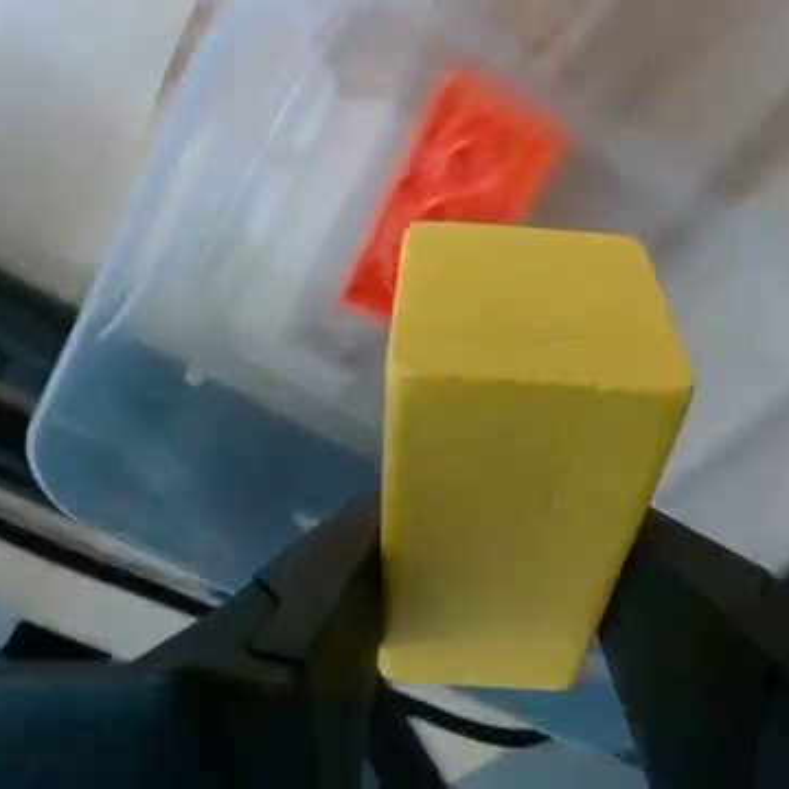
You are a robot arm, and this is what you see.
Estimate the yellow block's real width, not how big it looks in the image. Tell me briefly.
Something like 2.9 cm.
